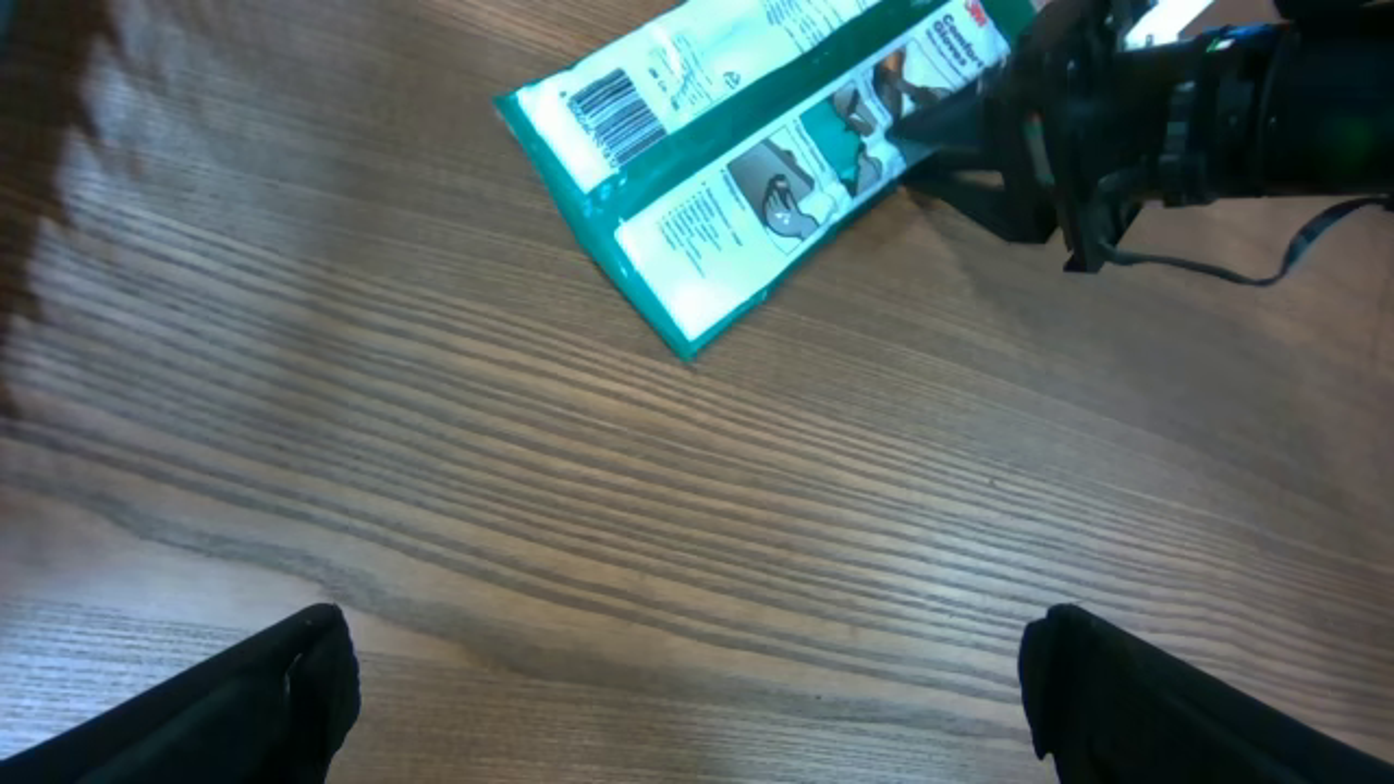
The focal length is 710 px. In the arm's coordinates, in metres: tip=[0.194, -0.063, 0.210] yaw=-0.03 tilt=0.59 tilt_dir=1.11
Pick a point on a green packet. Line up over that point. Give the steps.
Green packet: pixel (713, 153)
Spot straight below the gripper: (558, 505)
Gap right in the image ≈ 0.064 m
Gap up in the image ≈ 0.160 m
Image right, in the arm's axes = (cos(yaw), sin(yaw)) = (cos(-0.03), sin(-0.03)) = (1.000, -0.030)
Image up, in the arm's axes = (-sin(yaw), cos(yaw)) = (0.030, 1.000)
Move = gap right × image right + gap up × image up = 0.064 × (1.000, -0.030) + 0.160 × (0.030, 1.000) = (0.069, 0.158) m
New position = tip + move = (0.194, -0.063) + (0.069, 0.158) = (0.263, 0.095) m
Length of the move = √(0.069² + 0.158²) = 0.172 m
Lined up before the move (within 0.02 m)? 0.172 ≥ 0.02, so no
